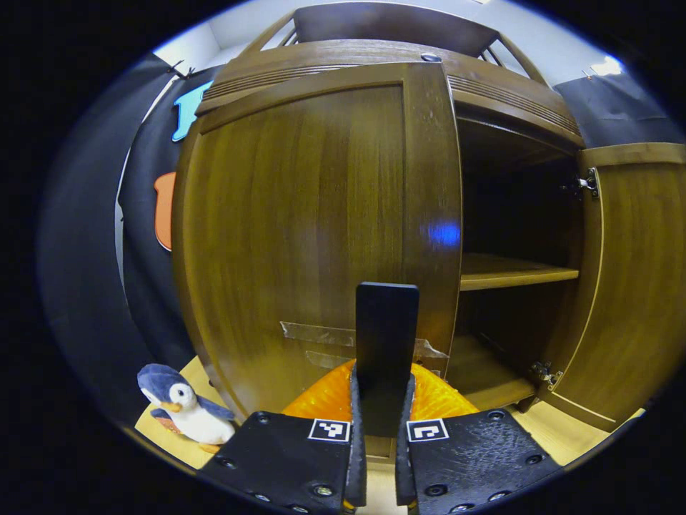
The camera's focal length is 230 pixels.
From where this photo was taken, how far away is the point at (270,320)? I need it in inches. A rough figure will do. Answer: Roughly 7 inches
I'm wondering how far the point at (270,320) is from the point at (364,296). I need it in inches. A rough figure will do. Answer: Roughly 4 inches
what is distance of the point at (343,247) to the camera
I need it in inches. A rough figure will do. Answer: Roughly 6 inches
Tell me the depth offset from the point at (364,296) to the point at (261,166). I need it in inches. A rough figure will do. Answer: Roughly 2 inches
